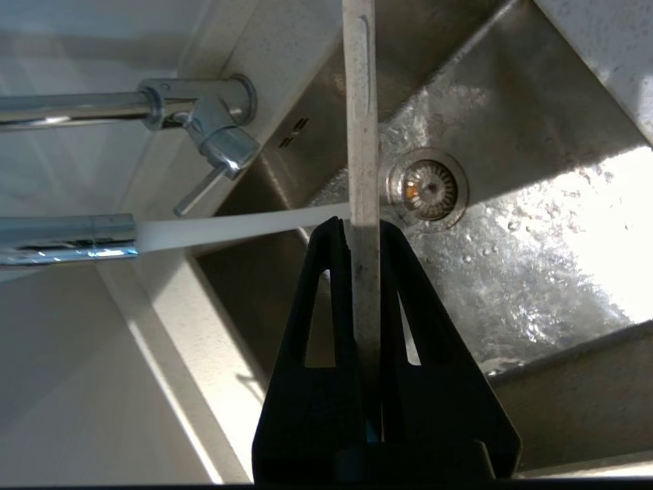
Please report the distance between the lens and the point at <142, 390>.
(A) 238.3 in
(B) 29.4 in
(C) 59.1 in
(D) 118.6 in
B
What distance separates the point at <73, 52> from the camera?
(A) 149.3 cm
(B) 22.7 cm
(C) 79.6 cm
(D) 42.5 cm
D
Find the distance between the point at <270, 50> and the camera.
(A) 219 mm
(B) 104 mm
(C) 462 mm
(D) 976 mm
C
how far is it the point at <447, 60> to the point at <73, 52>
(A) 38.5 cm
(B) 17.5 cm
A
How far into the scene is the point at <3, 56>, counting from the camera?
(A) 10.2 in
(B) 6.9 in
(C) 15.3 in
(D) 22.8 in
C
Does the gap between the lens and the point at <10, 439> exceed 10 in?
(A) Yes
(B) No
A
